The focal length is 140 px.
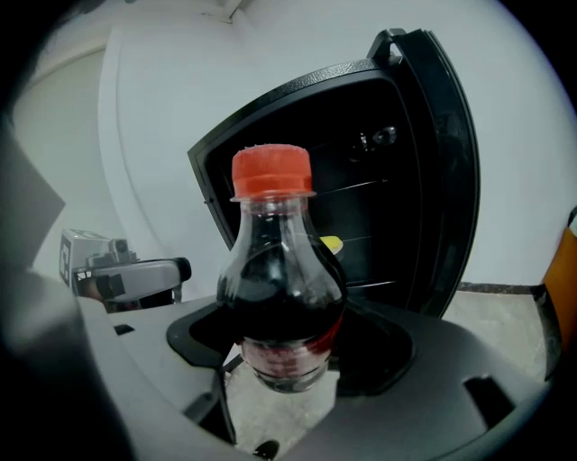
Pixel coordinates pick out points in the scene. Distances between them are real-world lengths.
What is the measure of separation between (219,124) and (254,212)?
0.687 ft

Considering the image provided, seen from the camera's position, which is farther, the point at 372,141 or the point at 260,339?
the point at 372,141

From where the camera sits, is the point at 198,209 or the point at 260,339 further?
the point at 198,209

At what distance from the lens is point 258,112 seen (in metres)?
0.155

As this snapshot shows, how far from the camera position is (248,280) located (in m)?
0.076

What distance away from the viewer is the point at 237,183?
78 millimetres

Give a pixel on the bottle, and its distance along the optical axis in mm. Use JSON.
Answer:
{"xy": [279, 287], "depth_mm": 74}

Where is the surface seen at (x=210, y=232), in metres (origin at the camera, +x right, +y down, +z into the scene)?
(-0.371, 0.019, 0.587)

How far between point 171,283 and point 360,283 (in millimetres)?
336

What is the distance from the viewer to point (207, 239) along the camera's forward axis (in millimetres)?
579

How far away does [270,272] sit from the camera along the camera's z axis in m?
0.075

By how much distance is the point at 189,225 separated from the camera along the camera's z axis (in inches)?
20.62

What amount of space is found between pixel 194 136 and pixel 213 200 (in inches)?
20.76

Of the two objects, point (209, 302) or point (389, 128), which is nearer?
point (209, 302)

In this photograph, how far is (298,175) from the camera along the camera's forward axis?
0.253 feet

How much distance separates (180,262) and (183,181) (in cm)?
57.8

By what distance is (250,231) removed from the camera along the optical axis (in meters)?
0.083

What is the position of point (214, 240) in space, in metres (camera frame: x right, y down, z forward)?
(-0.359, 0.058, 0.599)
